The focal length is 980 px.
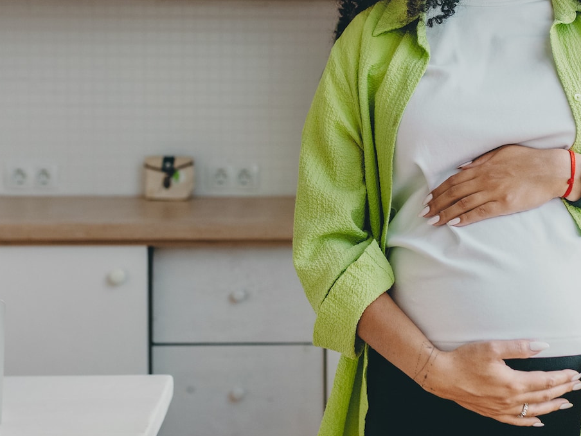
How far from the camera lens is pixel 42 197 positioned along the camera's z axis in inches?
116

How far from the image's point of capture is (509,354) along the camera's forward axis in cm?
111

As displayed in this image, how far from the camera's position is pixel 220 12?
2893 millimetres

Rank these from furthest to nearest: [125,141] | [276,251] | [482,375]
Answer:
1. [125,141]
2. [276,251]
3. [482,375]

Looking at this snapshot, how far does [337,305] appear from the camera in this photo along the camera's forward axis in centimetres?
121

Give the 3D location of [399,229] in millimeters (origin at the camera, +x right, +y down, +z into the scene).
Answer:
(139, 15, 1235)

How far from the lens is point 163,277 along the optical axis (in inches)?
95.7

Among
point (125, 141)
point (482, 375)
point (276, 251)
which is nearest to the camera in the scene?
point (482, 375)

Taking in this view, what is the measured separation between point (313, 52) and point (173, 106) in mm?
446

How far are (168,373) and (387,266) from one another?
53.1 inches

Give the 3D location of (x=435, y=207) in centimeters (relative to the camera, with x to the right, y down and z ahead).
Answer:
(18, -1, 117)

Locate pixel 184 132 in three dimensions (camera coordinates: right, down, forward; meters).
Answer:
(-0.31, -0.26, 2.95)

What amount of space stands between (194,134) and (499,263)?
1.90 metres

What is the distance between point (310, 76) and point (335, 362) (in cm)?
92

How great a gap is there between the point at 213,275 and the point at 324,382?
38 centimetres

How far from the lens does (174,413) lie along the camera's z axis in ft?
8.07

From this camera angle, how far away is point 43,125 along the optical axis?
2.97 metres

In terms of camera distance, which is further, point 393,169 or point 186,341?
point 186,341

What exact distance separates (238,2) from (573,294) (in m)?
1.95

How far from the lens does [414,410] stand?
3.95 ft

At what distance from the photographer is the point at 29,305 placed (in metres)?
2.43

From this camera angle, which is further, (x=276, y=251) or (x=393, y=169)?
(x=276, y=251)

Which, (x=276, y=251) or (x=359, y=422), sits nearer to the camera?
(x=359, y=422)
